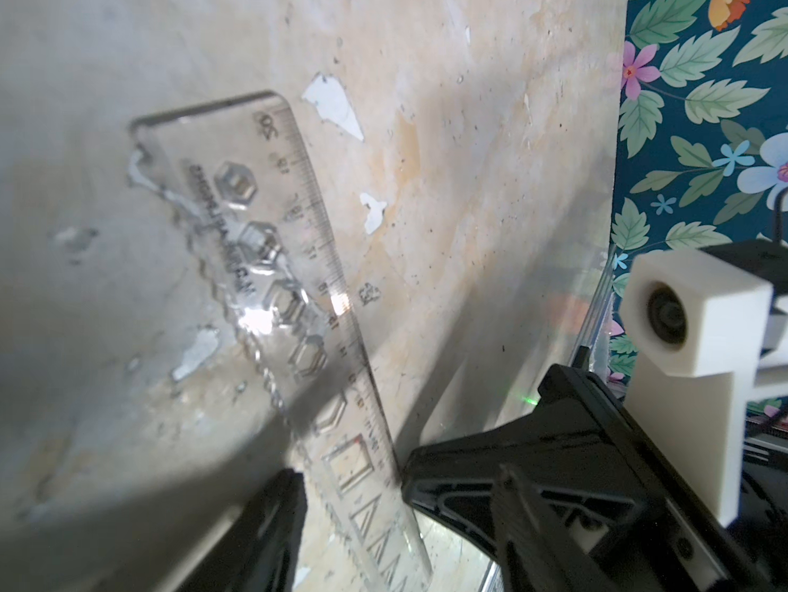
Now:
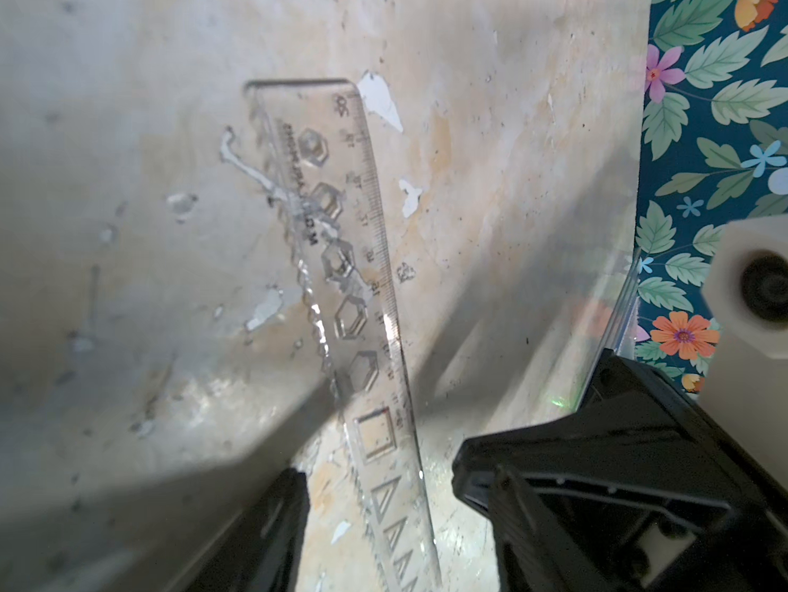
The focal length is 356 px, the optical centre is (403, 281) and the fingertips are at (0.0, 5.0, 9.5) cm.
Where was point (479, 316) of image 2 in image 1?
[452, 330]
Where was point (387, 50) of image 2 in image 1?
[343, 49]
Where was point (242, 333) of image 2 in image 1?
[166, 385]
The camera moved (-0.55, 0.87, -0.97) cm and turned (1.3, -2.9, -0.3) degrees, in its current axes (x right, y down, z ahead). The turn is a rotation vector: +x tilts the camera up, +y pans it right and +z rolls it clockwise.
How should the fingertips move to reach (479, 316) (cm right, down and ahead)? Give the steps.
In image 1: (452, 330)
Lens distortion: small
With the camera's turn undone = (452, 330) rotated by (-1.3, 2.9, 0.3) degrees = (470, 339)
Disparity in y = 339 - 316 = 23 px
Pixels from centre = 339 - 281 = 58 px
Depth = (focal length · move down - pixels from centre · move ahead) / disparity = (356 · 0.87 - 58 · (-0.97)) / 23 = (309.72 - (-56.26)) / 23 = 365.98 / 23 = 15.9 cm
Right of the camera = (x - centre x) · depth / focal length = (479 - 403) · 15.9 / 356 = 3.4 cm
Down from the camera = (y - centre y) · depth / focal length = (316 - 281) · 15.9 / 356 = 1.6 cm
From the fingertips = (right, down, depth) - fingertips = (3.4, 1.6, 15.9) - (0.0, 5.0, 9.5) = (3.4, -3.4, 6.4) cm
Between the fingers? no
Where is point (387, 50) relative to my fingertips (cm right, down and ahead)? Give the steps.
In image 1: (343, 49)
Lens distortion: small
With the camera's turn undone = (343, 49) rotated by (-1.3, 2.9, 0.3) degrees = (363, 62)
Disparity in x = 363 - 387 = -24 px
Pixels from centre = 363 - 403 = -40 px
Depth = (focal length · move right - pixels from centre · move ahead) / disparity = (356 · (-0.55) - (-40) · (-0.97)) / (-24) = (-195.8 - 38.8) / (-24) = -234.6 / (-24) = 9.8 cm
Right of the camera ≈ -0.4 cm
Down from the camera ≈ -6.0 cm
From the fingertips = (right, down, depth) - fingertips = (-0.4, -6.0, 9.8) - (0.0, 5.0, 9.5) = (-0.4, -11.0, 0.3) cm
Between the fingers? no
